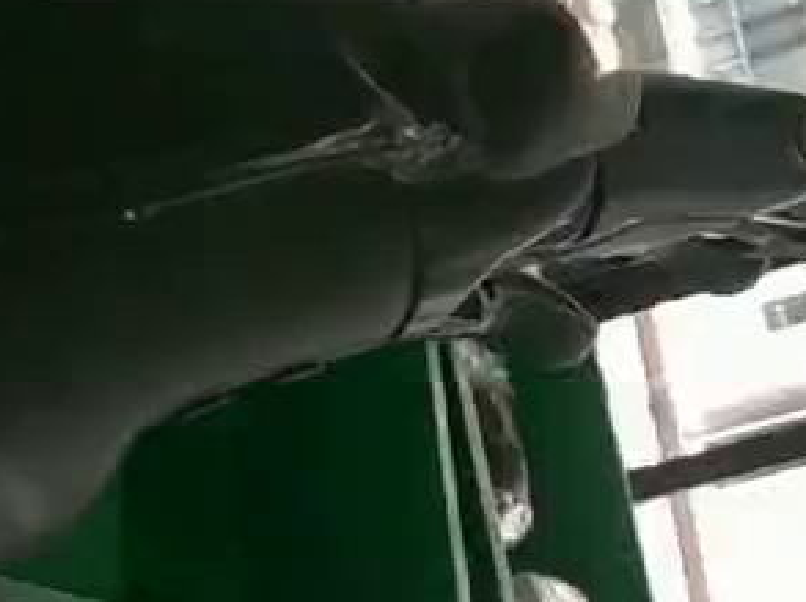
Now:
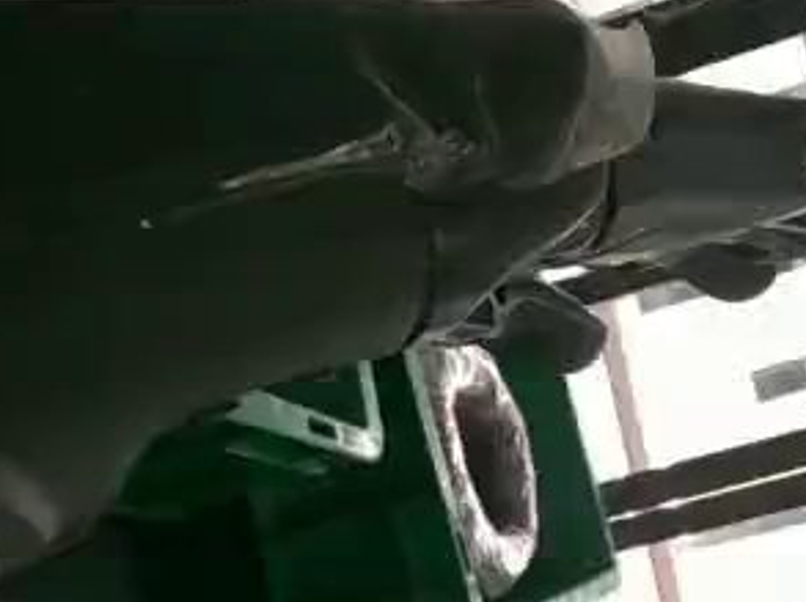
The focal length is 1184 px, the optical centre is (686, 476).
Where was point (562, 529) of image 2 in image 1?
out of view
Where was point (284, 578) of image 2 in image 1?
out of view
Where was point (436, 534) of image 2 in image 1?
out of view
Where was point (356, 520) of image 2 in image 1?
out of view
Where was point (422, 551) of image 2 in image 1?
out of view
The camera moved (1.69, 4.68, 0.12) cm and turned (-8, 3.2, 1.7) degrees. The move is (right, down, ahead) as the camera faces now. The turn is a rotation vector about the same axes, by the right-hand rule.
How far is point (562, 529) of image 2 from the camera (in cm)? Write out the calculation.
Match in image 1: out of view, so can't triangulate
Depth ≈ 78.4 cm
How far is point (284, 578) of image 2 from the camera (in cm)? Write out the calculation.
Match in image 1: out of view, so can't triangulate
Depth ≈ 58.0 cm
